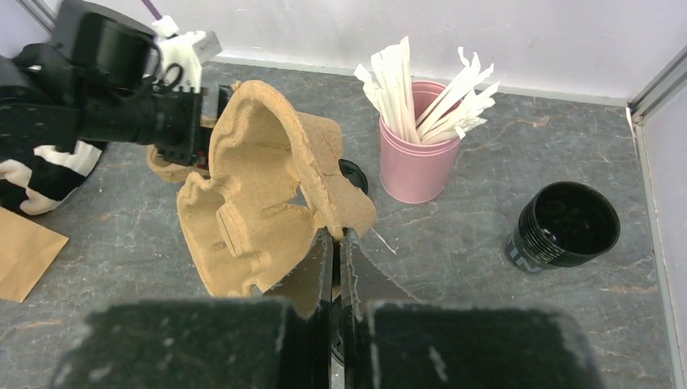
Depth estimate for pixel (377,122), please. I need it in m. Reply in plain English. Pixel (377,122) is at a depth of 0.62 m.
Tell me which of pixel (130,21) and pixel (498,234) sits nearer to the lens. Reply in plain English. Of the two, pixel (130,21) and pixel (498,234), the one nearest the camera is pixel (130,21).
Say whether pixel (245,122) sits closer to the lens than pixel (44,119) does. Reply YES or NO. YES
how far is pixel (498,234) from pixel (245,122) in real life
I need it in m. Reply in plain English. The distance from pixel (245,122) to pixel (498,234) is 0.45 m.
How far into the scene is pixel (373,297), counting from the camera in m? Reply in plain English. Along the camera's viewing axis, pixel (373,297) is 0.08 m out.
